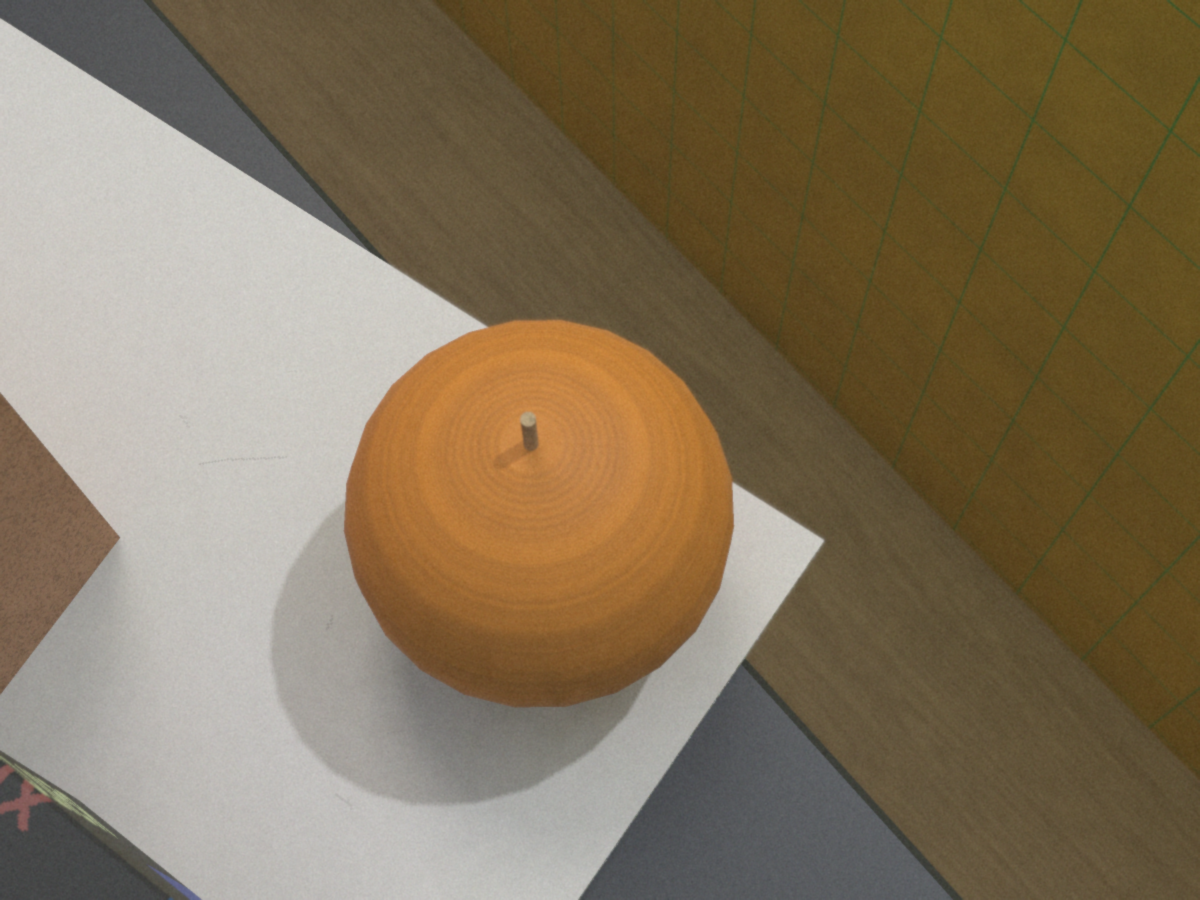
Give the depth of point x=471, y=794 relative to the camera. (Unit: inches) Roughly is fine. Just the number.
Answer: 12
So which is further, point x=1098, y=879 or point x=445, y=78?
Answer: point x=445, y=78
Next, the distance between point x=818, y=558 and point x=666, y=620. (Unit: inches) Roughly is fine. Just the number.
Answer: 31
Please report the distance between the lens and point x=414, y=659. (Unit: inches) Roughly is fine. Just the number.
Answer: 11
